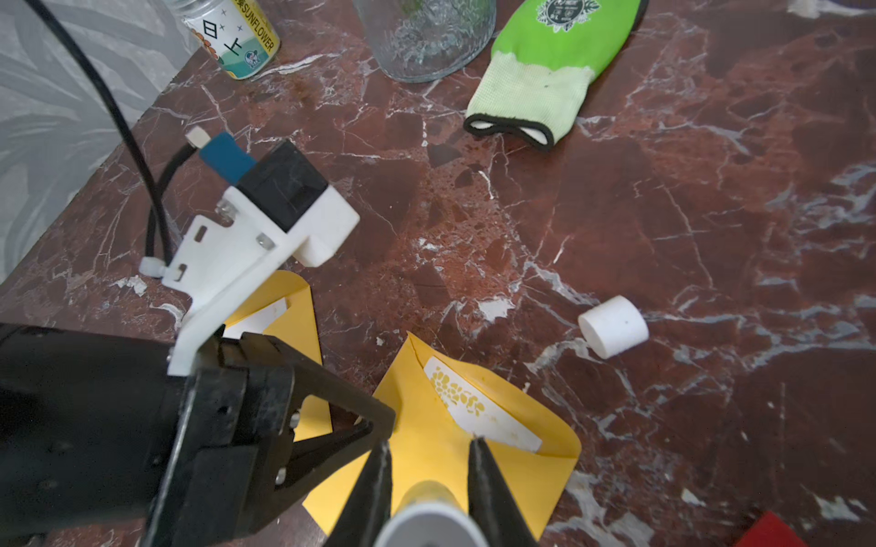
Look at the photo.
Scanning the image column by column from right to left, which do you reach first, the yellow envelope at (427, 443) or the green glove?
The green glove.
Reading the image from its left edge, does the green glove come later than the yellow envelope?
Yes.
Cropping slivers off the image's upper edge, which object is lost sooner, the white card at (476, 413) or the green glove?
The green glove.
Going from the bottom of the image toward the top, which do you get to later: the green glove or the white card at (476, 413)?
The green glove.
